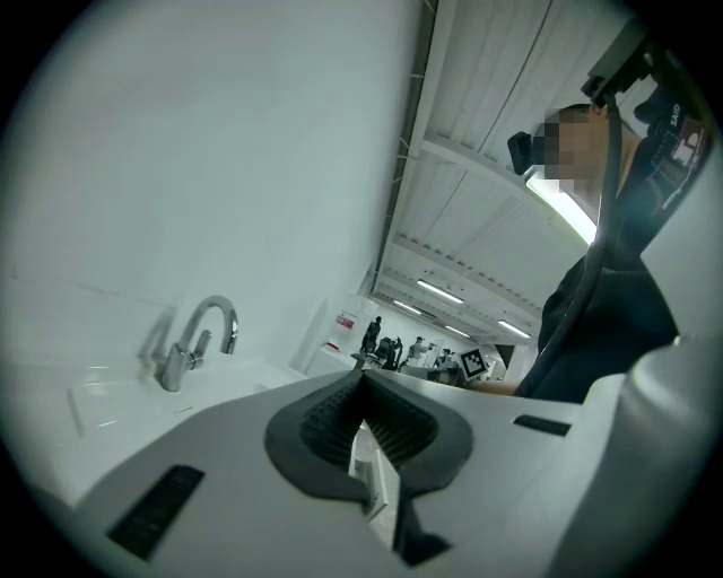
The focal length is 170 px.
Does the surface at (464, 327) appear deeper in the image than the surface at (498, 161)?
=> yes
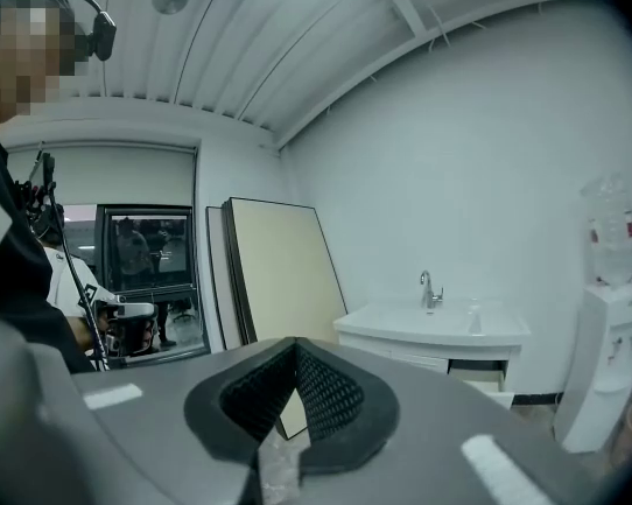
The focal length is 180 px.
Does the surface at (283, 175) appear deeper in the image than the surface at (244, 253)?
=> yes
